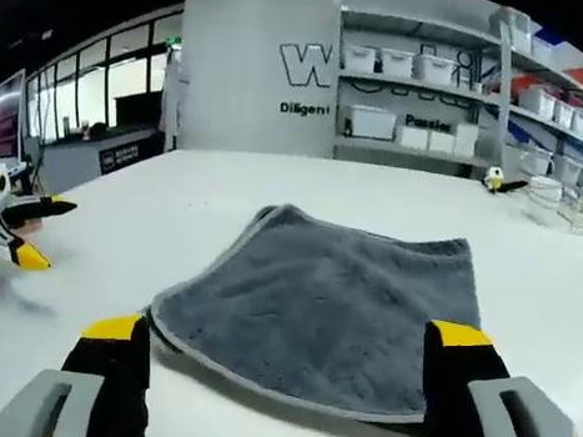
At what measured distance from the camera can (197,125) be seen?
2589mm

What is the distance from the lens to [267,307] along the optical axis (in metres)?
0.28

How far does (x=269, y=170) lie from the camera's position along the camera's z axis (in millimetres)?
849

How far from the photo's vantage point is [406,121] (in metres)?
2.37

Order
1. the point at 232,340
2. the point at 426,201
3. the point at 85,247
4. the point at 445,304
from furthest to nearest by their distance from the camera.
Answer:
the point at 426,201
the point at 85,247
the point at 445,304
the point at 232,340

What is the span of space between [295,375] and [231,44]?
2867 millimetres

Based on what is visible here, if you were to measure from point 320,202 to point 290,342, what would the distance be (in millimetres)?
405

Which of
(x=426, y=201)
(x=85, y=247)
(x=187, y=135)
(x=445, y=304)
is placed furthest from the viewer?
(x=187, y=135)

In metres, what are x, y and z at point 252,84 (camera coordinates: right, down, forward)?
(-0.388, -1.368, 2.435)

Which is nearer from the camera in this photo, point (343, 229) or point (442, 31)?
point (343, 229)

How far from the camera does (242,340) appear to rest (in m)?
0.23

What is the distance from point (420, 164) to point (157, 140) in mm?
2704

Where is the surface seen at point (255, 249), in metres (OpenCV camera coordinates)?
(-0.053, 0.045, 0.385)

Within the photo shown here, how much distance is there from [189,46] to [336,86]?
67.04 inches

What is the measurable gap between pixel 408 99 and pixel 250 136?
1692 millimetres

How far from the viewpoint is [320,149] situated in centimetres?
263.9

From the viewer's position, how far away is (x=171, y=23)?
8.680 ft

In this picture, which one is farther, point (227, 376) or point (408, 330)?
point (408, 330)

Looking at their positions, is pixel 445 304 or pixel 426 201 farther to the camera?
pixel 426 201

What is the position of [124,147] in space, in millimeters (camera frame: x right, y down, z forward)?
(-1519, -625, 1996)

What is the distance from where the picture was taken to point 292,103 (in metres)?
2.50

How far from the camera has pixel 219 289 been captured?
0.30 metres

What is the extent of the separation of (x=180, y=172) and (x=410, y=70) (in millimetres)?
1962
